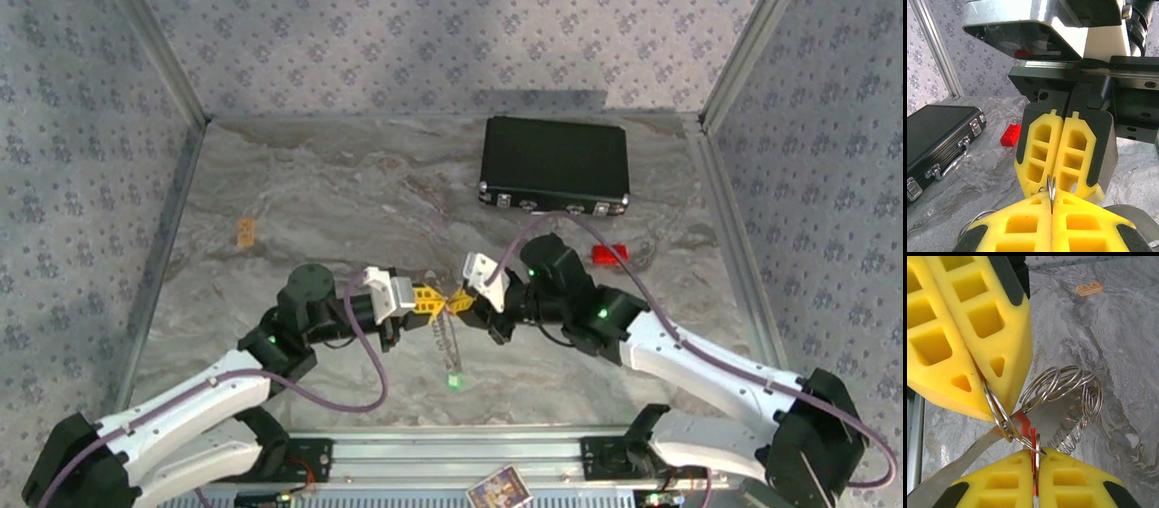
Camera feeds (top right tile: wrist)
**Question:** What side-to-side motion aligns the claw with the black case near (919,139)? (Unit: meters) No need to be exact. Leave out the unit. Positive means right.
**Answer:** -0.28

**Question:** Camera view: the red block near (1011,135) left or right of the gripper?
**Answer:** left

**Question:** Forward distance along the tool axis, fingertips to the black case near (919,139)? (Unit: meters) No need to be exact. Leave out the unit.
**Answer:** 0.32

